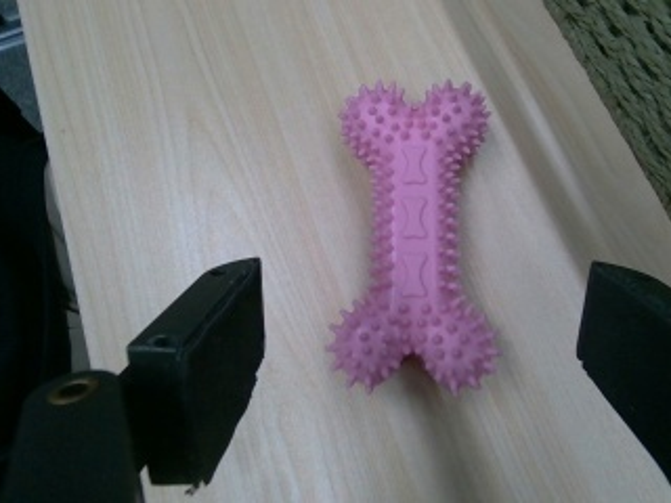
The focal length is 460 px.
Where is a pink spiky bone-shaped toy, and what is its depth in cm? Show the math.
Location: (412, 141)
Opposite edges: (414, 352), (420, 102)
Span in pixels = sqrt((420 - 414)**2 + (352 - 102)**2) = 250 px
Real span ~ 9.5 cm
Depth = focal length * real span / span in pixels = 460 * 9.5 / 250 = 17.5 cm
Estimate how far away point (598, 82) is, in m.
0.194
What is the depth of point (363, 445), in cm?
16.9
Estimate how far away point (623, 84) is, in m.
0.180
